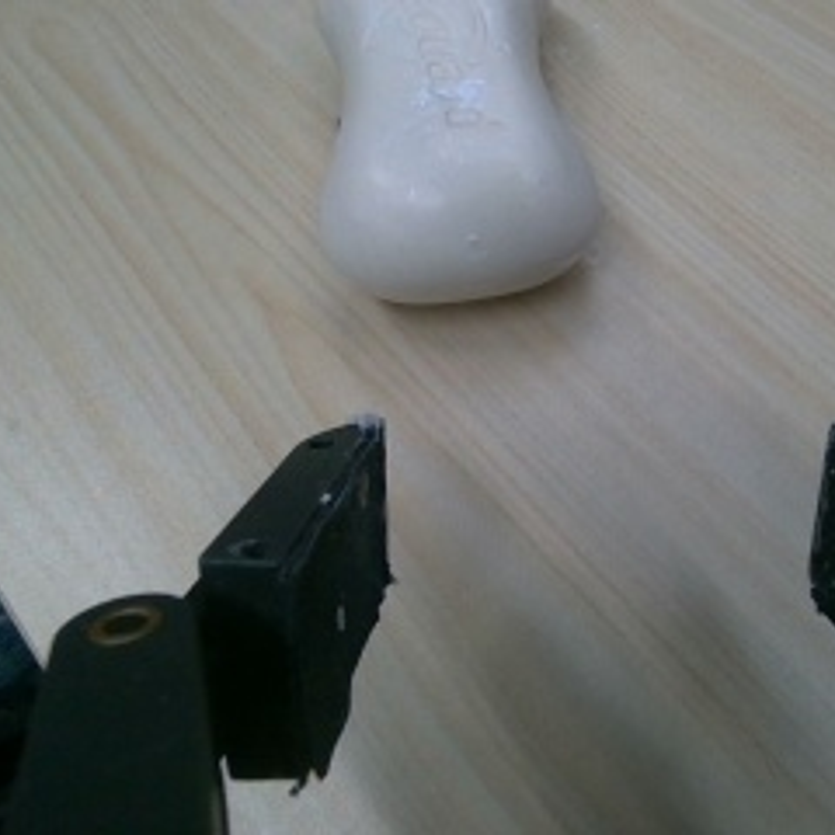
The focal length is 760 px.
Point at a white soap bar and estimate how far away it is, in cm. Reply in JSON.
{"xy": [460, 213], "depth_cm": 13.1}
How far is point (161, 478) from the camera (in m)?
0.14
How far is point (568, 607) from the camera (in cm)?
13.1
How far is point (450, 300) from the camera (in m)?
0.14
